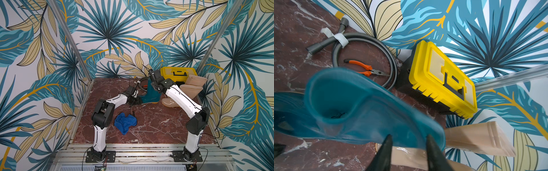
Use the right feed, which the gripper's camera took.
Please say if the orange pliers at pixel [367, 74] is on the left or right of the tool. left
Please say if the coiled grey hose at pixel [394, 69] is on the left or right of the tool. left
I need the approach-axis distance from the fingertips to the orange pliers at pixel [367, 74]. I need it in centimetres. 26.1 cm
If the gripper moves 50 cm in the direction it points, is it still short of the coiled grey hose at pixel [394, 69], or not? no
